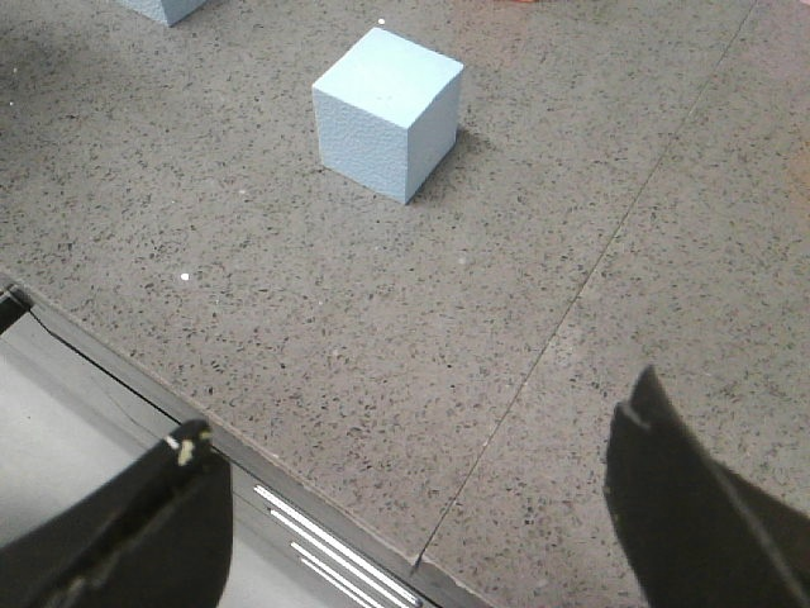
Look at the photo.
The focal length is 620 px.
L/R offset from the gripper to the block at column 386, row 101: 1.2 cm to the left
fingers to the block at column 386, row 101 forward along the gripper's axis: 23.5 cm
